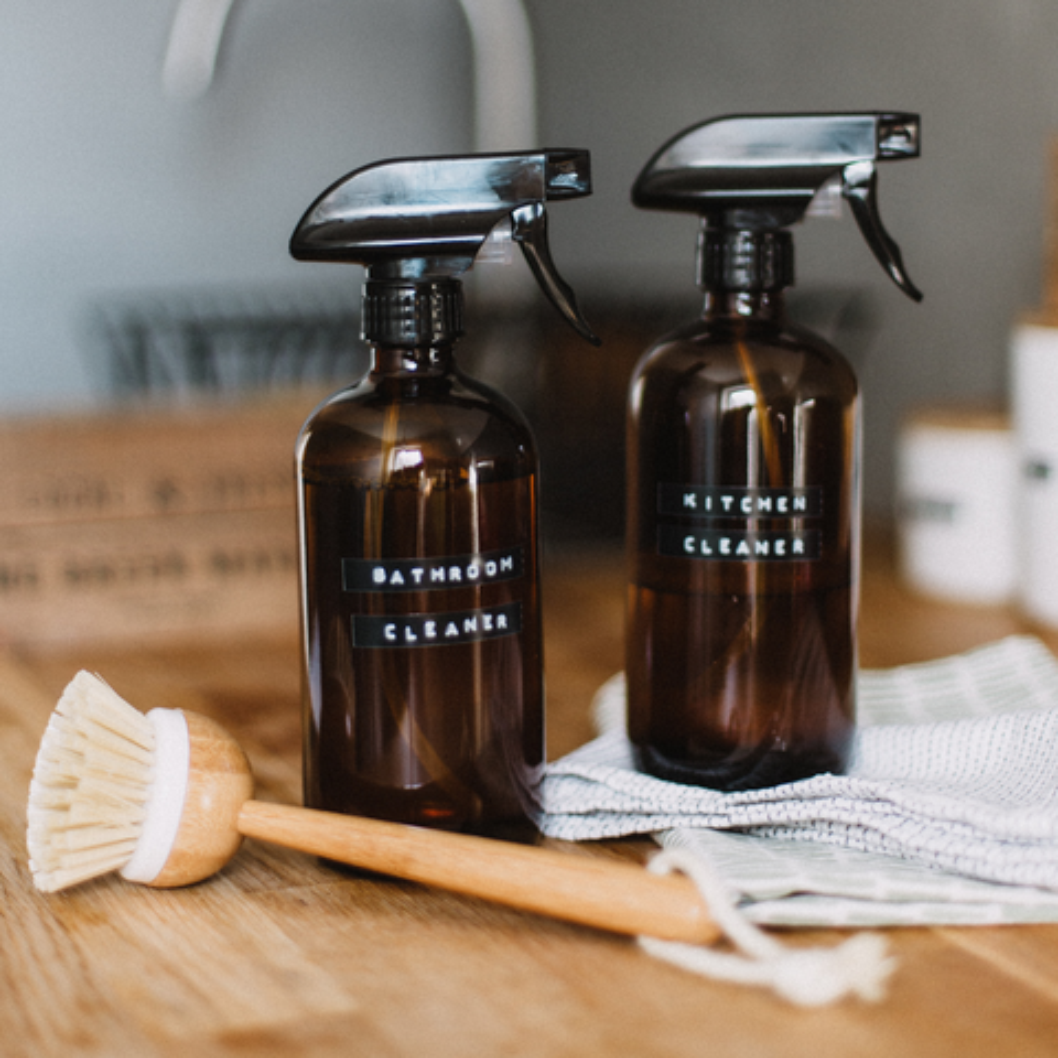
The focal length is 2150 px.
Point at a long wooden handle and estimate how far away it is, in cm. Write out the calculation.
Location: (494, 871)
Edges: (239, 814), (715, 924)
Span in the image = √((715 - 239)² + (924 - 814)²) = 489 px
Real span ≈ 14.7 cm
Distance from the camera = focal length × real span / span in the image = 2150 × 14.7 / 489 = 64.6 cm
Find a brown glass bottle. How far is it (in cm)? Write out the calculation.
Location: (741, 549)
Edges: (741, 787), (746, 294)
Span in the image = √((746 - 741)² + (787 - 294)²) = 493 px
Real span ≈ 16.8 cm
Distance from the camera = focal length × real span / span in the image = 2150 × 16.8 / 493 = 73.3 cm
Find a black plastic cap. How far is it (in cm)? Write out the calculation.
Location: (413, 314)
Edges: (364, 314), (461, 311)
Span in the image = √((461 - 364)² + (314 - 311)²) = 97 px
Real span ≈ 3.1 cm
Distance from the camera = focal length × real span / span in the image = 2150 × 3.1 / 97 = 68.7 cm
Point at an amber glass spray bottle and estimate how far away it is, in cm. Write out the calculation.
Location: (424, 508)
Edges: (417, 818), (437, 164)
Span in the image = √((437 - 417)² + (818 - 164)²) = 654 px
Real span ≈ 20.8 cm
Distance from the camera = focal length × real span / span in the image = 2150 × 20.8 / 654 = 68.4 cm
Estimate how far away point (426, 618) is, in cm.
67.7
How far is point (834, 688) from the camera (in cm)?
74.4
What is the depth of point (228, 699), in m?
0.945
